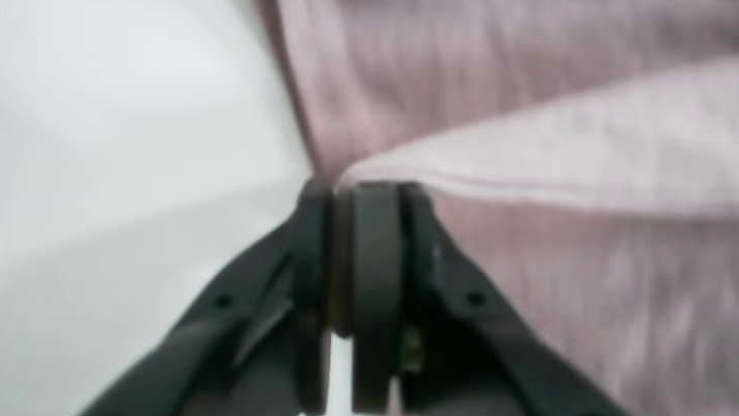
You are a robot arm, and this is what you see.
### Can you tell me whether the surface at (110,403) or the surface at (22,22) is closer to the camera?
the surface at (110,403)

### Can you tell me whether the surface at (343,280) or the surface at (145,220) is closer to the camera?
the surface at (343,280)

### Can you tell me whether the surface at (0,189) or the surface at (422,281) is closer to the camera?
the surface at (422,281)

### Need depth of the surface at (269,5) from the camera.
19.2 centimetres

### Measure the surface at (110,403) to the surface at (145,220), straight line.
15.5 centimetres

